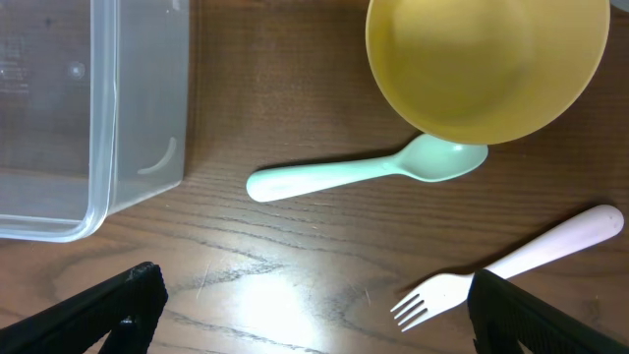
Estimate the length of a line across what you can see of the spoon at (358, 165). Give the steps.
Real size ≈ 16.0 cm
Edge pixels: (248, 178), (488, 151)
Size in the image = √((488 - 248)² + (178 - 151)²) = 242 px
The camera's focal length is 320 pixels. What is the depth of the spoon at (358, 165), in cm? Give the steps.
Depth = focal length × real size / size in the image = 320 × 16.0 / 242 = 21.2 cm
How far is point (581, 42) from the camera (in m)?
0.163
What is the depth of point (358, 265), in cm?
22.9
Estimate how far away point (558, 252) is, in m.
0.210
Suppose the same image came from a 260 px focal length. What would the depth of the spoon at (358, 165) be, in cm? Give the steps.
Depth = focal length × real size / size in the image = 260 × 16.0 / 242 = 17.2 cm
